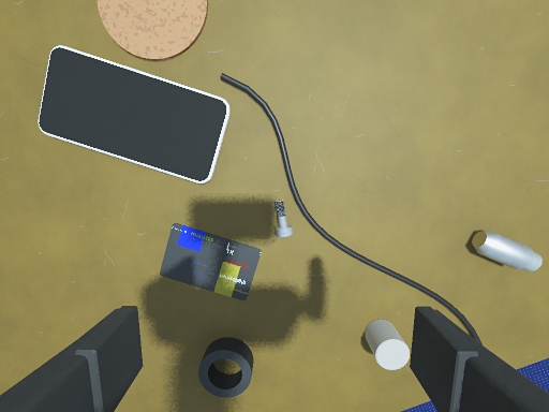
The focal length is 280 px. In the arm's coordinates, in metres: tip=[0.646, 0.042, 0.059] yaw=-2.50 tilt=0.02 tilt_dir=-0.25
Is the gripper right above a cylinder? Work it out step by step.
Cylinder: pixel (386, 344)
Going straight down, the gripper lands at: (278, 237)
Error right in the image: about 0.093 m
Error up in the image: about -0.088 m
Image right, in the arm's axes = (cos(yaw), sin(yaw)) = (cos(-2.50), sin(-2.50)) = (-0.801, -0.598)
Image up, in the arm's axes = (-sin(yaw), cos(yaw)) = (0.598, -0.801)
Move = error right * image right + error up * image up = 0.093 * (-0.801, -0.598) + (-0.088) * (0.598, -0.801) = (-0.127, 0.015) m
Target = tip + move = (0.646, 0.042) + (-0.127, 0.015) = (0.519, 0.057) m
Length of the move = sqrt((-0.127)^2 + 0.015^2) = 0.128 m
Lined up (within 0.02 m)? 0.128 >= 0.02, so no
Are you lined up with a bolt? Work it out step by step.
Bolt: pixel (282, 221)
Going straight down, the gripper lands at: (278, 237)
Error right in the image: about 0.004 m
Error up in the image: about 0.013 m
Image right, in the arm's axes = (cos(yaw), sin(yaw)) = (cos(-2.50), sin(-2.50)) = (-0.801, -0.598)
Image up, in the arm's axes = (-sin(yaw), cos(yaw)) = (0.598, -0.801)
Move = error right * image right + error up * image up = 0.004 * (-0.801, -0.598) + 0.013 * (0.598, -0.801) = (0.005, -0.013) m
Target = tip + move = (0.646, 0.042) + (0.005, -0.013) = (0.651, 0.029) m
Length of the move = sqrt(0.005^2 + (-0.013)^2) = 0.014 m
Lined up (within 0.02 m)? 0.014 < 0.02, so yes
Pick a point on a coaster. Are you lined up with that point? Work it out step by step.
Coaster: pixel (154, 25)
Going straight down, the gripper lands at: (278, 237)
Error right in the image: about -0.101 m
Error up in the image: about 0.175 m
Image right, in the arm's axes = (cos(yaw), sin(yaw)) = (cos(-2.50), sin(-2.50)) = (-0.801, -0.598)
Image up, in the arm's axes = (-sin(yaw), cos(yaw)) = (0.598, -0.801)
Move = error right * image right + error up * image up = -0.101 * (-0.801, -0.598) + 0.175 * (0.598, -0.801) = (0.186, -0.080) m
Target = tip + move = (0.646, 0.042) + (0.186, -0.080) = (0.832, -0.038) m
Length of the move = sqrt(0.186^2 + (-0.080)^2) = 0.202 m
Lined up (within 0.02 m)? 0.202 >= 0.02, so no
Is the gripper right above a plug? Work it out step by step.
Plug: pixel (506, 250)
Going straight down, the gripper lands at: (278, 237)
Error right in the image: about 0.190 m
Error up in the image: about -0.007 m
Image right, in the arm's axes = (cos(yaw), sin(yaw)) = (cos(-2.50), sin(-2.50)) = (-0.801, -0.598)
Image up, in the arm's axes = (-sin(yaw), cos(yaw)) = (0.598, -0.801)
Move = error right * image right + error up * image up = 0.190 * (-0.801, -0.598) + (-0.007) * (0.598, -0.801) = (-0.156, -0.108) m
Target = tip + move = (0.646, 0.042) + (-0.156, -0.108) = (0.490, -0.066) m
Length of the move = sqrt((-0.156)^2 + (-0.108)^2) = 0.190 m
Lined up (within 0.02 m)? 0.190 >= 0.02, so no
